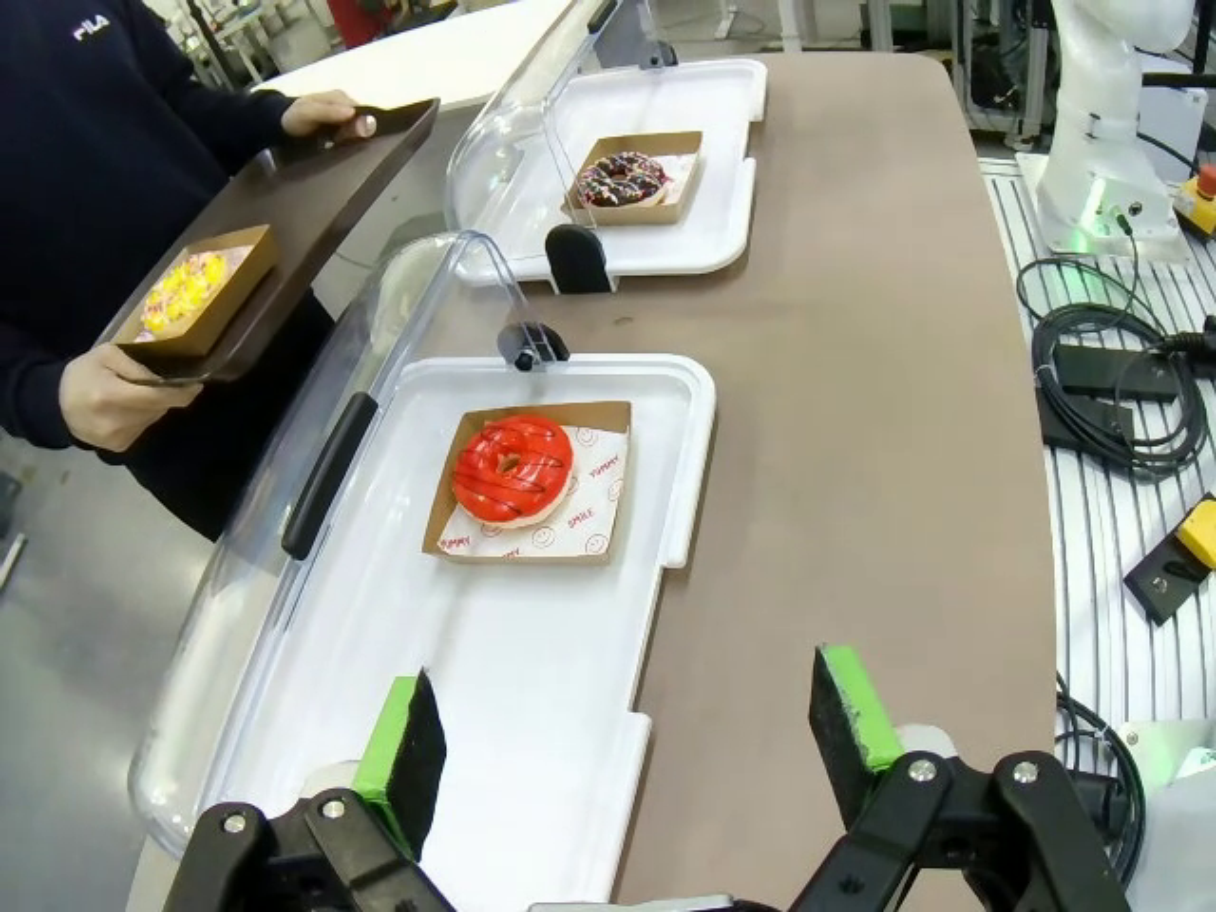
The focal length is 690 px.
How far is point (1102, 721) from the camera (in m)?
0.423
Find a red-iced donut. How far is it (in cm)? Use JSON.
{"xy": [513, 470], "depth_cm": 50.0}
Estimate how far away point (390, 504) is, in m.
0.549
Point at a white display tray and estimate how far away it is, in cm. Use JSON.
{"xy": [534, 650], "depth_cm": 44.9}
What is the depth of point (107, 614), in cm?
183.6
